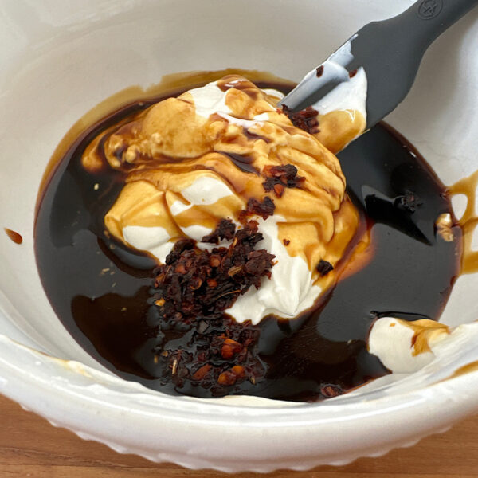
**Question:** Report the depth value at the point at (67, 107). Give it in centimetres.
**Answer:** 26.2

**Question:** camera to the dark brown sauce near (284, 346) distance pls
Give it in centimetres.
**Answer:** 22.4

**Question:** Let me know the depth of the point at (157, 327). Give it in centimetres.
**Answer:** 22.4

